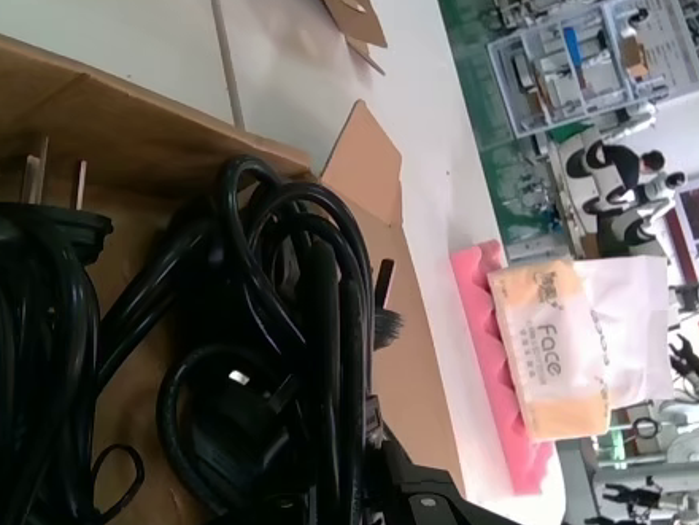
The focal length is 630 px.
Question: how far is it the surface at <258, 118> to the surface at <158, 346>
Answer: Roughly 16.5 centimeters.

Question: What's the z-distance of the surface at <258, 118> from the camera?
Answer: Roughly 34.1 centimeters.

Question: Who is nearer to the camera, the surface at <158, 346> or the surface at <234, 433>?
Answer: The surface at <234, 433>.

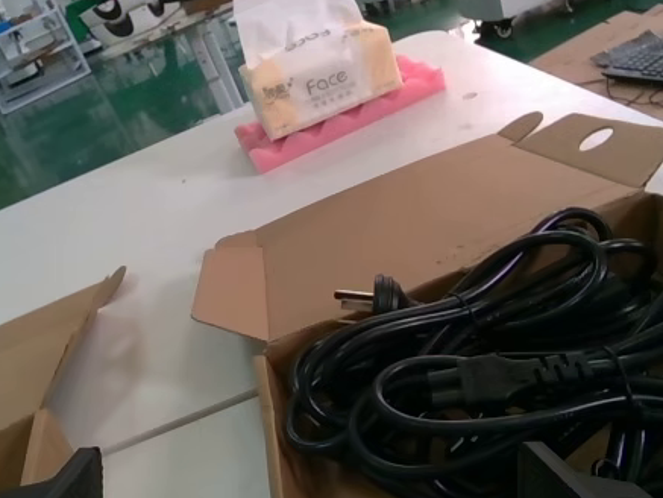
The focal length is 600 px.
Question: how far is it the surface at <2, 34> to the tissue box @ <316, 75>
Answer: Roughly 510.6 centimeters.

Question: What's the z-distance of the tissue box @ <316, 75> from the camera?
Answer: Roughly 61.6 centimeters.

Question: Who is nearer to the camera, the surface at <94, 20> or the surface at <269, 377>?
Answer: The surface at <269, 377>.

